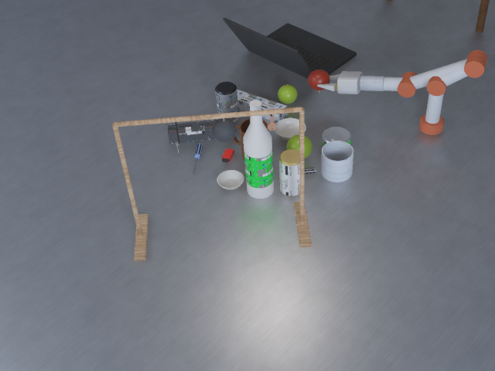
Please verify whether the lens is less than 1 m from the spot at pixel (66,76). Write 1 for yes and 0 for no.
Answer:
0
Is the can @ (227,98) at less than 1 m from the camera? Write 1 for yes and 0 for no.
Answer:
0
Between the spot at pixel (231,59) and the box @ (192,131), what's closest to the camera?
Answer:
box @ (192,131)
The spot at pixel (346,161) is how far from the camera? [m] Leave out the unit.
Answer:
1.9
Give the depth of the bowl @ (230,179) relative to the camera. [m] Leave out the unit.
Answer:
2.0
Estimate the distance that separates the bowl @ (230,179) and the box @ (192,131). [m] Leave out the unit.
Answer:
0.2
What is the distance between the camera and the spot at pixel (474,368)? [m] Leave out the unit.
Answer:
1.5
